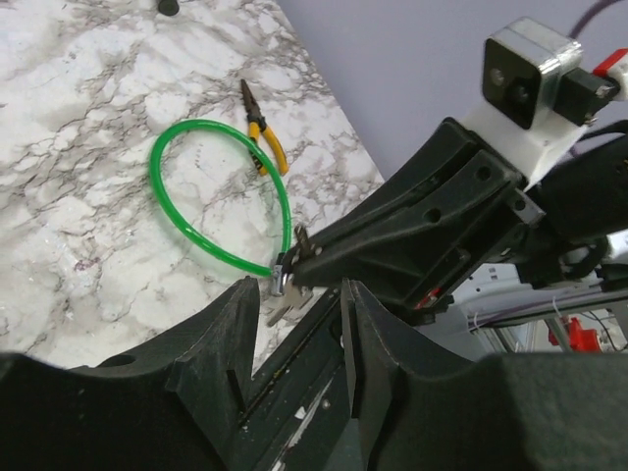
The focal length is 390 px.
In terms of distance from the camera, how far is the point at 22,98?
37.7 cm

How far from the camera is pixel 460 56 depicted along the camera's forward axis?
663 millimetres

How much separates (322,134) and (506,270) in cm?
39.7

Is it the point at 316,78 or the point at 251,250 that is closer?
the point at 251,250

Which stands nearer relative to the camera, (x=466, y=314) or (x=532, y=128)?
(x=532, y=128)

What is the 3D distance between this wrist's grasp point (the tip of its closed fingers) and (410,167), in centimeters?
11.0

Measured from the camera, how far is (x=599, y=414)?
0.03 metres

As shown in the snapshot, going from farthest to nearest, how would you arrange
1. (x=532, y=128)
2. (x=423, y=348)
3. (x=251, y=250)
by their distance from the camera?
(x=251, y=250)
(x=532, y=128)
(x=423, y=348)

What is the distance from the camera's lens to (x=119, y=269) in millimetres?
390

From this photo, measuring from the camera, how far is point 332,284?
220mm

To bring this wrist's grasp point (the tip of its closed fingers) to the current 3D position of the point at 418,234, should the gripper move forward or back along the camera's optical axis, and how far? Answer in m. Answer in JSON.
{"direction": "forward", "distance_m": 0.067}

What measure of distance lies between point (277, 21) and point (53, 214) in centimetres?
56.8

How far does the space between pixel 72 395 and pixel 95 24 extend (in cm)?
55.8

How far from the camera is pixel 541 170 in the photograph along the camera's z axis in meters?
0.21

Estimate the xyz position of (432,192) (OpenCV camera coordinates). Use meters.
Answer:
(0.062, -0.026, 0.207)

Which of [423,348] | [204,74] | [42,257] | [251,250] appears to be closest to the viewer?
[423,348]

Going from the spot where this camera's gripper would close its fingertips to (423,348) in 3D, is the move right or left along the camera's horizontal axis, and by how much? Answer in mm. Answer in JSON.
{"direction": "right", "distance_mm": 29}

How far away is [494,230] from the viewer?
8.53 inches

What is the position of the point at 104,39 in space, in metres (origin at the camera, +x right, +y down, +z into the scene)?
(-0.259, -0.244, 0.462)

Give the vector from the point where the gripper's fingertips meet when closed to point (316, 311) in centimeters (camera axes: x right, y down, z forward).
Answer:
(0.5, 8.5, 41.3)

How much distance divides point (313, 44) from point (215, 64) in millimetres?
282

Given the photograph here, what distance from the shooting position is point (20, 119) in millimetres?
370

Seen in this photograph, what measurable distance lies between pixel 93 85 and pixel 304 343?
408 mm

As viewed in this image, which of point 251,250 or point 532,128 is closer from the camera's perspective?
point 532,128

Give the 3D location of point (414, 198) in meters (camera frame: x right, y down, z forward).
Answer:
(0.053, -0.023, 0.212)

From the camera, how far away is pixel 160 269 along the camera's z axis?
0.42 meters

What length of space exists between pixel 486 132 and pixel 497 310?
0.71m
